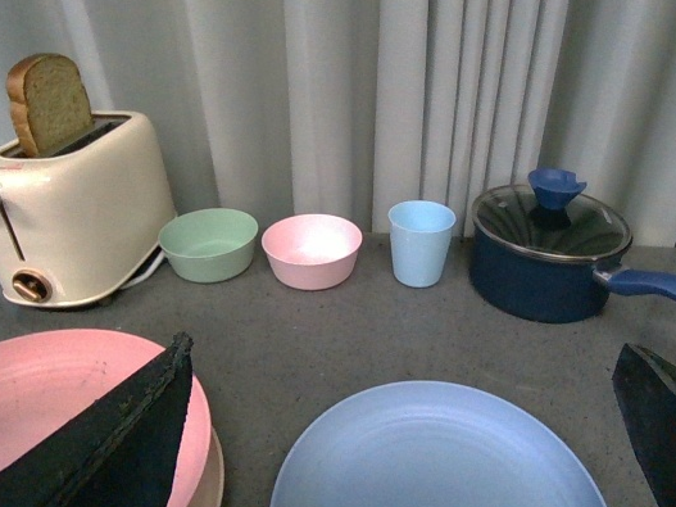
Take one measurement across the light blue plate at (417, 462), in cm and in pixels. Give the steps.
True span ≈ 21.2 cm
Edges: (284, 463), (580, 463)
Span in the image = 580 − 284 = 296 px
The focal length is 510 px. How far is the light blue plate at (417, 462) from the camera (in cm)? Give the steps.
Distance = focal length × true span / span in the image = 510 × 21.2 / 296 = 36.5 cm
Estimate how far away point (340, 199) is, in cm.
68.7
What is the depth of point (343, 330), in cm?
52.8
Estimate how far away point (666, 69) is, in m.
0.587
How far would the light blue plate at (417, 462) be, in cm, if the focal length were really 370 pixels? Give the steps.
Distance = focal length × true span / span in the image = 370 × 21.2 / 296 = 26.5 cm
